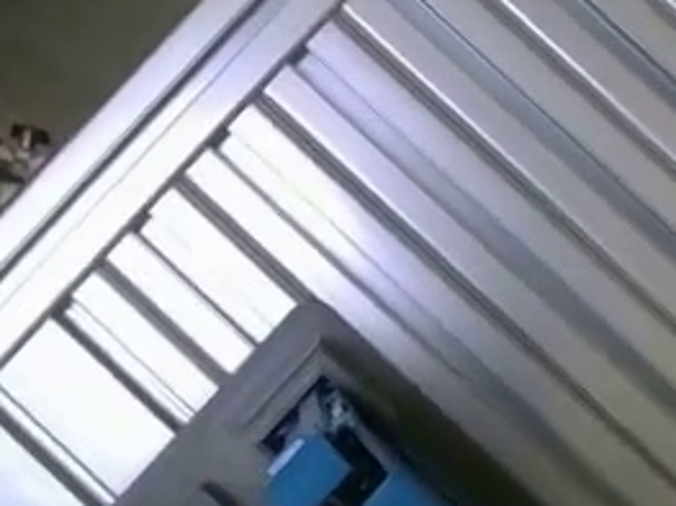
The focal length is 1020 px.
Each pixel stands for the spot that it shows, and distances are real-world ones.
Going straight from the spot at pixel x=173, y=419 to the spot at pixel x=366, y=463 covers 16 cm.
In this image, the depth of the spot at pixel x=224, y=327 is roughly 35 cm.
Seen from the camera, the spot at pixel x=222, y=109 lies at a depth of 35 cm.
